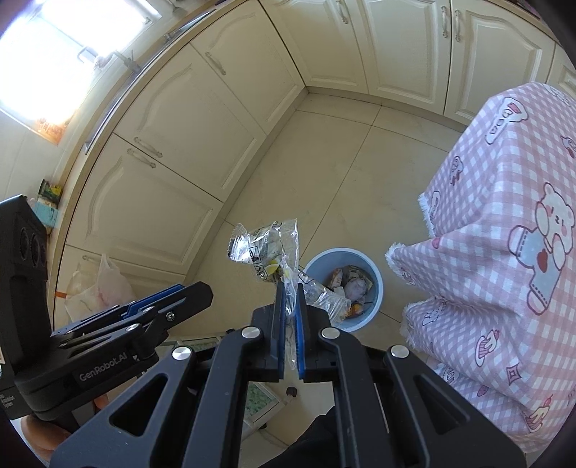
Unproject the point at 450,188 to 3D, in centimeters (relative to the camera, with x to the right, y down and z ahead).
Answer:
(29.1, -8.1, 31.2)

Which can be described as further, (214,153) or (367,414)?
(214,153)

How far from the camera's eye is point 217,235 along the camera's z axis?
1.147 m

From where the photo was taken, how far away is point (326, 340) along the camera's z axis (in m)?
0.074

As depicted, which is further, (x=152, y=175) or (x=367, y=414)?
(x=152, y=175)

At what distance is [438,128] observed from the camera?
0.822 meters

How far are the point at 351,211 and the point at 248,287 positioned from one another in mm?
570

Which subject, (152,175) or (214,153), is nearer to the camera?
(152,175)

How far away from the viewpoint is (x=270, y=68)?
0.873 metres

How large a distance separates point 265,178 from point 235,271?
1.633ft

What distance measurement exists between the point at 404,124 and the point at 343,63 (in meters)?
0.427

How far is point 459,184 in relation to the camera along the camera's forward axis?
26.8cm

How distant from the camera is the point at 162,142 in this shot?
0.673 metres

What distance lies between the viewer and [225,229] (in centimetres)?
113.9

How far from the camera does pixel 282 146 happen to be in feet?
3.775

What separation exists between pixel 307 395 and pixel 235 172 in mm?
1080

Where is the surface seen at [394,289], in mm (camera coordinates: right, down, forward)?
(400, 207, 746)

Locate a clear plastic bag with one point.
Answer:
(265, 248)
